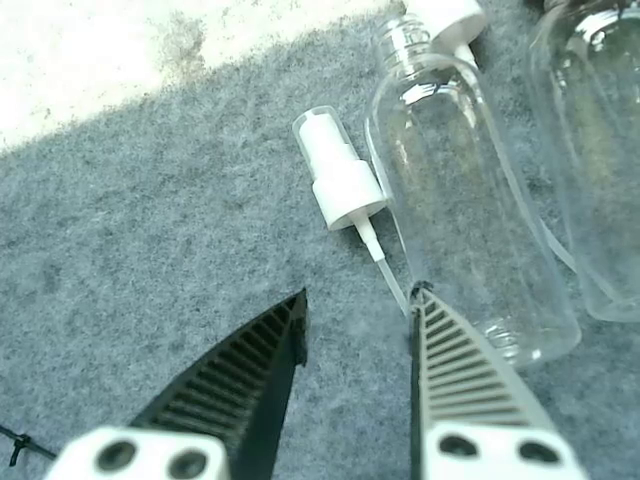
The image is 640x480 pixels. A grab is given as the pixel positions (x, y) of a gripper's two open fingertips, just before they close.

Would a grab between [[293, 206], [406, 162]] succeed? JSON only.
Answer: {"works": true}

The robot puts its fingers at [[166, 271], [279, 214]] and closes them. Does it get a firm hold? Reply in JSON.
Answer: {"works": false, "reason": "misses"}

